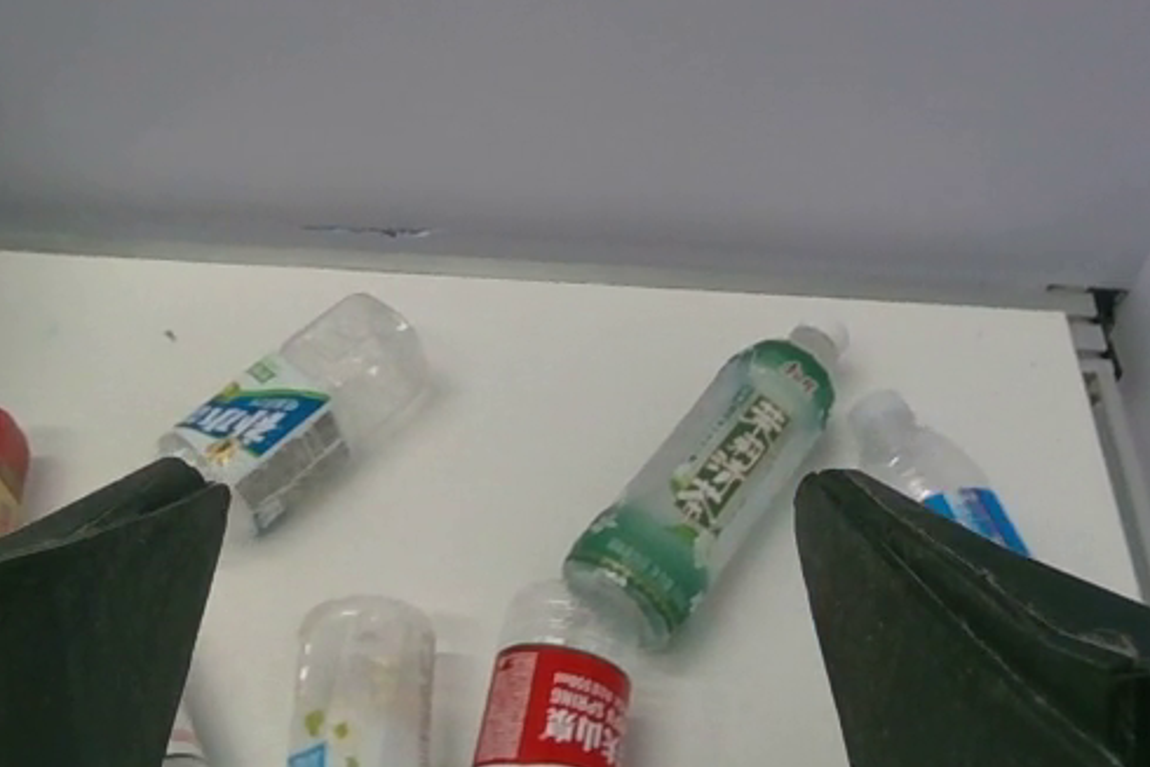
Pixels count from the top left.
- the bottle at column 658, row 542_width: 5.9 centimetres
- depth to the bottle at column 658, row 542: 47.0 centimetres
